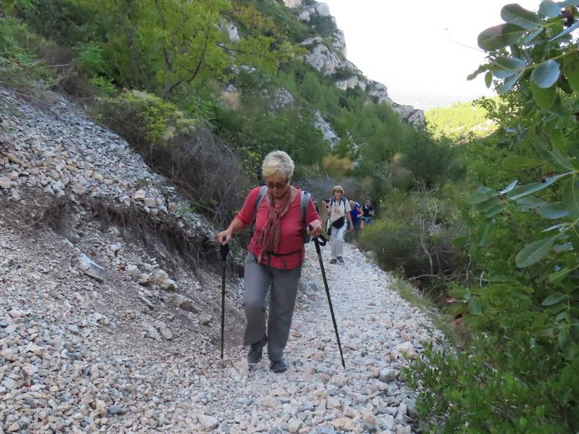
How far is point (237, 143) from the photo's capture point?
1048 cm

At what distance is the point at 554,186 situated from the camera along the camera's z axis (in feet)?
8.09

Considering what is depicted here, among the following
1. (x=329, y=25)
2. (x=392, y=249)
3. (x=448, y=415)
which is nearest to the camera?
(x=448, y=415)

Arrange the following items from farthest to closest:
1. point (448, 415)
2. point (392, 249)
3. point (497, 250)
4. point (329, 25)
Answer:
1. point (329, 25)
2. point (392, 249)
3. point (497, 250)
4. point (448, 415)

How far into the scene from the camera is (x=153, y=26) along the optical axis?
359 inches

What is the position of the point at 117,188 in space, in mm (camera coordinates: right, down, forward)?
(-2175, -359, 6260)

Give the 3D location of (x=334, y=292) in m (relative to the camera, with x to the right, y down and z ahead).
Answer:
(0.77, 1.27, 8.02)

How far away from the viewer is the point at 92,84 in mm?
8336

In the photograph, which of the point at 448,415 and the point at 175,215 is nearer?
the point at 448,415

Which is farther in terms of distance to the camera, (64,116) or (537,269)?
(64,116)

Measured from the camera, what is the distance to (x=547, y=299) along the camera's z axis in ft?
4.84

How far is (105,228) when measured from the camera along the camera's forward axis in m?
5.76

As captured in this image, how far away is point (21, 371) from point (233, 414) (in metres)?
1.51

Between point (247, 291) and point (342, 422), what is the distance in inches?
54.9

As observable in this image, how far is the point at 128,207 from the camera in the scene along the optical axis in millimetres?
6139

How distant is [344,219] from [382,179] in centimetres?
1231

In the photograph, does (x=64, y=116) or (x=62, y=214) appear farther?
(x=64, y=116)

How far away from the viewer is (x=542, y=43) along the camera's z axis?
1.04 metres

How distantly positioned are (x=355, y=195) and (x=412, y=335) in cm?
1404

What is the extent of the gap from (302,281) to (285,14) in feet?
186

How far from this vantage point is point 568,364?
5.01 ft

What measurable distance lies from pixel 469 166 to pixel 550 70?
189 inches

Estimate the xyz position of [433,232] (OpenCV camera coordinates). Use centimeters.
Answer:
(358, 39, 1171)
